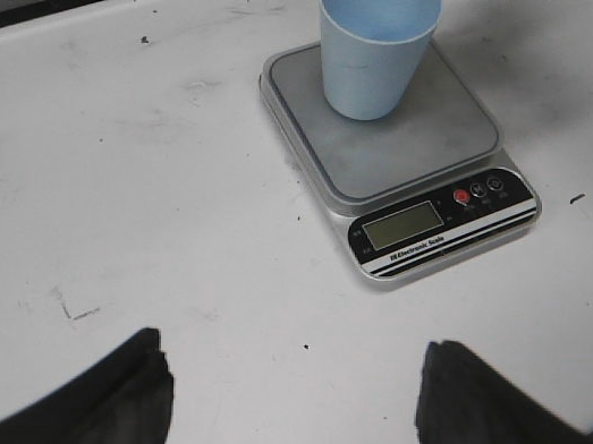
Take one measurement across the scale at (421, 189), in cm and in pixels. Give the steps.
Real size ≈ 14.3 cm
Opposite edges: (314, 190), (478, 101)
Apparent size = √((478 - 314)² + (190 - 101)²) = 187 px
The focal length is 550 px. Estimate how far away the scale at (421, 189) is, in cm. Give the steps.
Distance = focal length · real size / apparent size = 550 · 14.3 / 187 = 42.1 cm
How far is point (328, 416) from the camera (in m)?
0.34
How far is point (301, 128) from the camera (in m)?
0.40
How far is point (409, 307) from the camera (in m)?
0.38
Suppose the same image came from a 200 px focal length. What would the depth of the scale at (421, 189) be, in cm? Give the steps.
Distance = focal length · real size / apparent size = 200 · 14.3 / 187 = 15.3 cm
